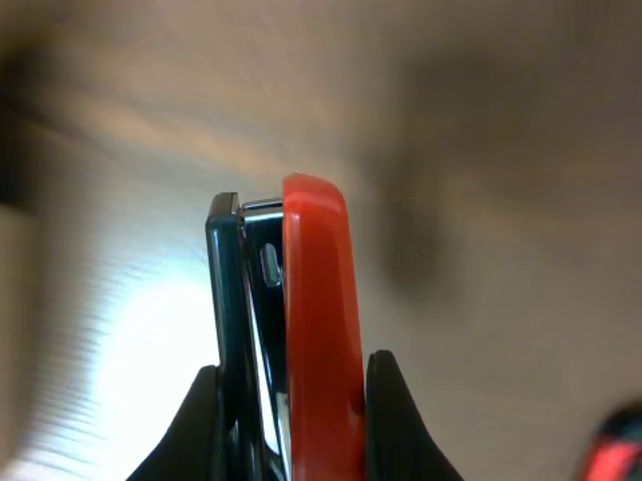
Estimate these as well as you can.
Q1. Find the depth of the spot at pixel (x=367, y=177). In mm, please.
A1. 189

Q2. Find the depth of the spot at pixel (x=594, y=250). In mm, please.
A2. 191

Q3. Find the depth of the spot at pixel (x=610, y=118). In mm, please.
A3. 183

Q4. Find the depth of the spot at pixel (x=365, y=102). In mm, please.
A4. 185

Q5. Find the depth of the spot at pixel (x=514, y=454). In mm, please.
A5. 204

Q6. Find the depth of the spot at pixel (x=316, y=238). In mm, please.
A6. 72

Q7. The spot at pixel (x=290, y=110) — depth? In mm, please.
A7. 186

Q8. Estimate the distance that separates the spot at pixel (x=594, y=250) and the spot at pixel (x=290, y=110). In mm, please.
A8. 142

